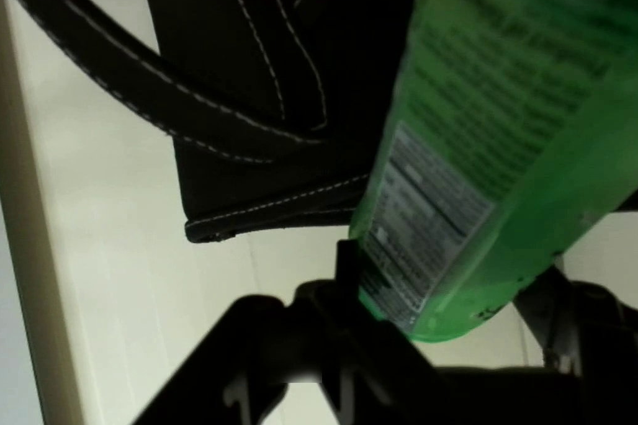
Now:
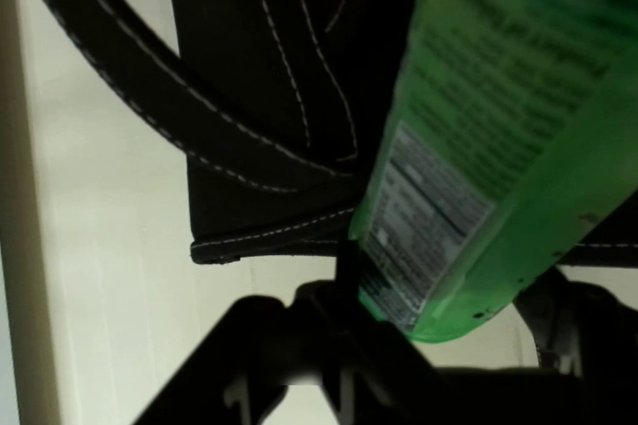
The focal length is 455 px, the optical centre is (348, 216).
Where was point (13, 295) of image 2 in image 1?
[27, 296]
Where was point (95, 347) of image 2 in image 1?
[109, 341]
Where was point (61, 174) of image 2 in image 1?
[62, 174]
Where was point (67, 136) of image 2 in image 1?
[66, 136]
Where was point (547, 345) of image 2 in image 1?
on the gripper
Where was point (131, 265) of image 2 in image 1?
[137, 259]
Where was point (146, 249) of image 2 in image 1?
[149, 242]
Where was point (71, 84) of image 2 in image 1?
[65, 84]
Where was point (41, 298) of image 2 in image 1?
[54, 298]
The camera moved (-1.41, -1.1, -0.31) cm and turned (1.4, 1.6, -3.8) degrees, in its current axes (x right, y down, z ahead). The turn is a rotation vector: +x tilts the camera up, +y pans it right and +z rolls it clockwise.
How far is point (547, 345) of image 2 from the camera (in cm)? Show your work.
Match in image 1: it moves with the camera, so can't triangulate
Depth: about 13.6 cm
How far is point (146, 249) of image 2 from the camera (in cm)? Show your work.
Match in image 1: (149, 242)
Lens distortion: small
Corrected for the turn = (149, 242) rotated by (-1.4, -1.6, 3.8) degrees = (132, 240)
Disparity in x = 132 - 146 = -14 px
Pixels from centre = 132 - 348 = -216 px
Depth = (focal length * move right - pixels from centre * move ahead) / disparity = (455 * (-1.41) - (-216) * (-0.31)) / (-14) = (-641.55 - 66.96) / (-14) = -708.51 / (-14) = 50.6 cm
